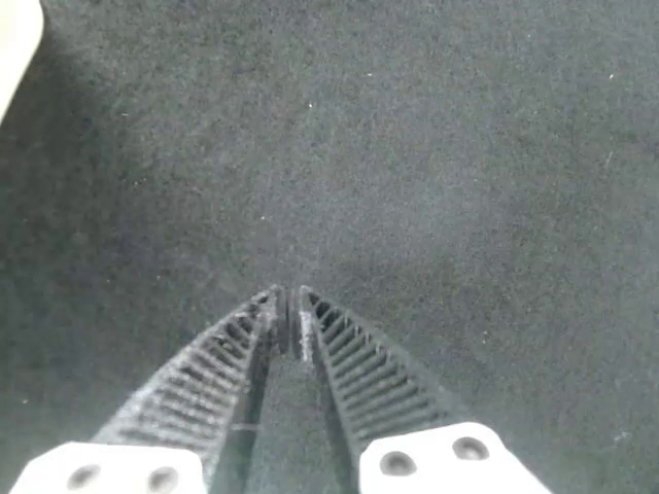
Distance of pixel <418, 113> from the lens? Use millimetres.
170 mm
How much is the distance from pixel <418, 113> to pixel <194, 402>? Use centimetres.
12.5 cm
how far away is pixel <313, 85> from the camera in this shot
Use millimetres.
163 mm
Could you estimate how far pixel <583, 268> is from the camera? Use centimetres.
18.1 cm
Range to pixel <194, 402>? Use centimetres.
9.3 cm
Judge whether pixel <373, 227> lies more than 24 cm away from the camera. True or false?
false
